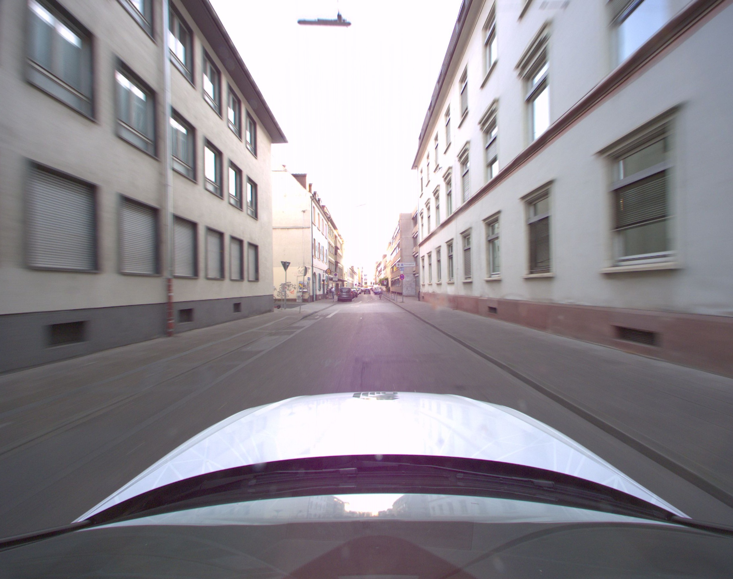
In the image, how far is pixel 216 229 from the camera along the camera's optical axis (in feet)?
37.1

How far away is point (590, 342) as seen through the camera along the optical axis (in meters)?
6.30

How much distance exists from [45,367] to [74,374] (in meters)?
0.87

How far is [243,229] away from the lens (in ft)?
45.3

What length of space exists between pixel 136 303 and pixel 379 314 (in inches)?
439

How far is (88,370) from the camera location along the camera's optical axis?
5.22 metres

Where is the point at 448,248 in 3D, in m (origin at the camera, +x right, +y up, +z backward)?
(5.11, 2.61, -18.30)

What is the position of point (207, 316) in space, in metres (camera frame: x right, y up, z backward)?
(-6.38, -1.09, -10.70)

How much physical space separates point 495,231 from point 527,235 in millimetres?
3242

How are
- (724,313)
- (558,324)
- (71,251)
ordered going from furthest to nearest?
(558,324) > (71,251) > (724,313)

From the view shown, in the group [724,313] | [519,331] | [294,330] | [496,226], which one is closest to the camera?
[724,313]

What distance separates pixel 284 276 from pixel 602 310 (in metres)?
27.8

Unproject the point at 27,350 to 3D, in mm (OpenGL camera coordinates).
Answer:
(-6342, -1138, -5049)

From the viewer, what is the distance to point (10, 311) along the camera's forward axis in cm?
482

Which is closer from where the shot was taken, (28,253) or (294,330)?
(28,253)

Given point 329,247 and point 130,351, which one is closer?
point 130,351

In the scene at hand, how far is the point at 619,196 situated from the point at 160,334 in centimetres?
1235

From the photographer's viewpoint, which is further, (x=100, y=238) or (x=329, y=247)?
(x=329, y=247)

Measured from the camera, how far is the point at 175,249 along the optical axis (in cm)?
919

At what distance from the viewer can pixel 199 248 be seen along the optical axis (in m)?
10.2

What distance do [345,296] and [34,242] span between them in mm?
28699

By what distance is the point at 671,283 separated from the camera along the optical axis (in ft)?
15.8

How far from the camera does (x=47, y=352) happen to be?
5316 mm
